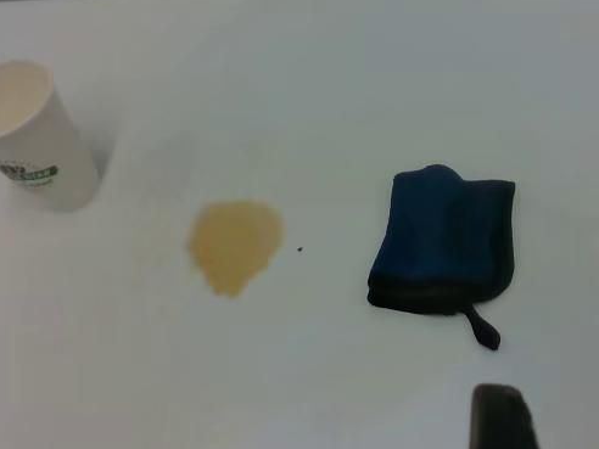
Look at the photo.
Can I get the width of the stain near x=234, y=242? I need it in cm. 7.6cm.
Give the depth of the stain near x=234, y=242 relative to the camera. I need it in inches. 24.4in.
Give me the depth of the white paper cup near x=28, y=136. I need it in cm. 58.3cm.
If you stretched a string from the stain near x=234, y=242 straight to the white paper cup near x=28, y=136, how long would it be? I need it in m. 0.178m.
